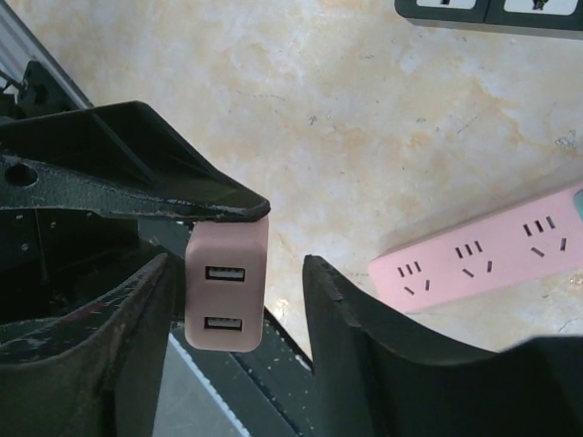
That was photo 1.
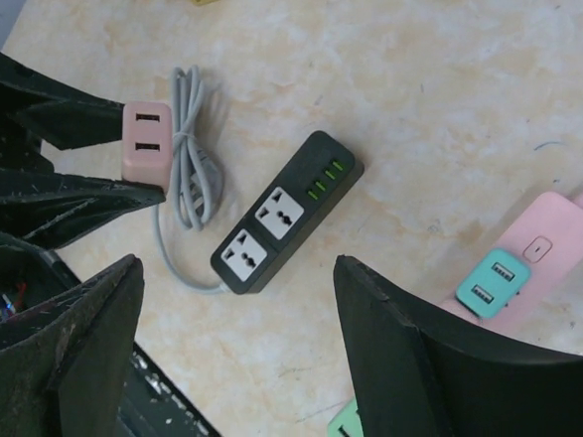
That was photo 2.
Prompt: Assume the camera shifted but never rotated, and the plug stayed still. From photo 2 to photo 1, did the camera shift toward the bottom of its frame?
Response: no

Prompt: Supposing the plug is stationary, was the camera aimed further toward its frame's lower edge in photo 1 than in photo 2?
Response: no

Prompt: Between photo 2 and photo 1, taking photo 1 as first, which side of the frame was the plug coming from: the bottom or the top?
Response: the bottom

